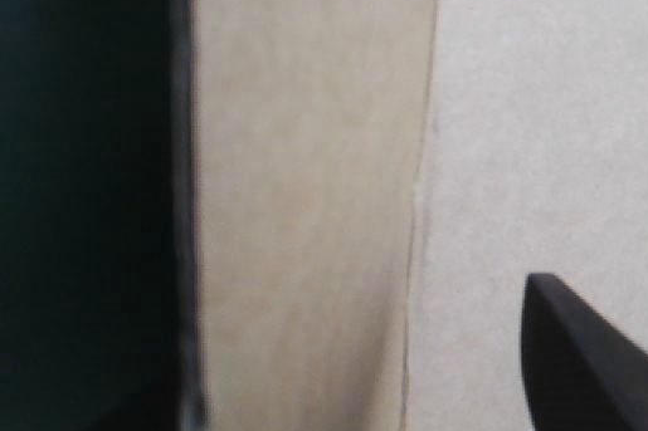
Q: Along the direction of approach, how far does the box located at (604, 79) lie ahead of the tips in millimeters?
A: 70 mm
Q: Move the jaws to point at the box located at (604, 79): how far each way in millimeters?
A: right: 57 mm and up: 31 mm
